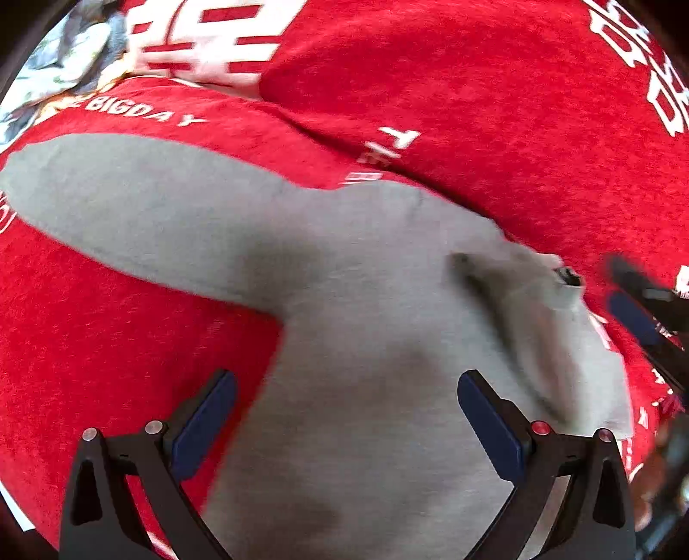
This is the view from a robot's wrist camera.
Q1. How far is the spot at (x=219, y=393) from me, looking through this camera? (in cm) No need to be exact. Leave out the unit.
A1. 9

Q2. The spot at (x=192, y=388) is how far from the camera? (in cm) No need to be exact. Leave out the unit.
A2. 11

Q3. what is distance between the red blanket near (x=495, y=108) and the spot at (x=164, y=326)
(in cm) No need to be exact. Leave out the unit. Write "not visible" for anything that's not in the picture.
A3. 30

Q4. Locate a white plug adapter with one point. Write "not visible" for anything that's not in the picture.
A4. not visible

